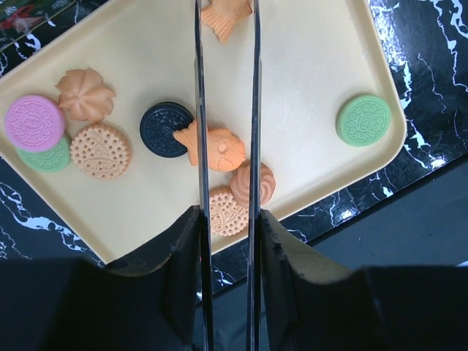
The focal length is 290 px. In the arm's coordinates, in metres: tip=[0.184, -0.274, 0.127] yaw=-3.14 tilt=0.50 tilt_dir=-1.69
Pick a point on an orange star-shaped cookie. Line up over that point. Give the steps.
Orange star-shaped cookie: at (223, 14)
Where the gripper would land: (225, 160)
Gap right in the picture ≈ -0.001 m
Gap up in the picture ≈ 0.109 m
Picture right, in the arm's axes = (cos(yaw), sin(yaw)) = (cos(-3.14), sin(-3.14)) = (-1.000, -0.002)
Picture up, in the arm's axes = (-sin(yaw), cos(yaw)) = (0.002, -1.000)
Move = gap right × picture right + gap up × picture up = -0.001 × (-1.000, -0.002) + 0.109 × (0.002, -1.000) = (0.001, -0.109) m
Goal = tip + move = (0.184, -0.274) + (0.001, -0.109) = (0.185, -0.383) m
Length of the move = √(0.001² + (-0.109)²) = 0.109 m
Lined up already (within 0.02 m)? 0.109 ≥ 0.02, so no
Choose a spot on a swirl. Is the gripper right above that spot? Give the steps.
Swirl: at (239, 184)
Where the gripper would land: (225, 160)
Gap right in the picture ≈ 0.013 m
Gap up in the picture ≈ -0.022 m
Picture right, in the arm's axes = (cos(yaw), sin(yaw)) = (cos(-3.14), sin(-3.14)) = (-1.000, -0.002)
Picture up, in the arm's axes = (-sin(yaw), cos(yaw)) = (0.002, -1.000)
Move = gap right × picture right + gap up × picture up = 0.013 × (-1.000, -0.002) + (-0.022) × (0.002, -1.000) = (-0.013, 0.022) m
Goal = tip + move = (0.184, -0.274) + (-0.013, 0.022) = (0.171, -0.252) m
Length of the move = √((-0.013)² + 0.022²) = 0.026 m
Lined up (within 0.02 m)? 0.026 ≥ 0.02, so no
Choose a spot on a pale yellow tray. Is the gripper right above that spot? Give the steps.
Pale yellow tray: at (324, 58)
Where the gripper would land: (225, 160)
Gap right in the picture ≈ 0.080 m
Gap up in the picture ≈ 0.080 m
Picture right, in the arm's axes = (cos(yaw), sin(yaw)) = (cos(-3.14), sin(-3.14)) = (-1.000, -0.002)
Picture up, in the arm's axes = (-sin(yaw), cos(yaw)) = (0.002, -1.000)
Move = gap right × picture right + gap up × picture up = 0.080 × (-1.000, -0.002) + 0.080 × (0.002, -1.000) = (-0.080, -0.080) m
Goal = tip + move = (0.184, -0.274) + (-0.080, -0.080) = (0.104, -0.354) m
Length of the move = √((-0.080)² + (-0.080)²) = 0.113 m
Lined up (within 0.02 m)? 0.113 ≥ 0.02, so no
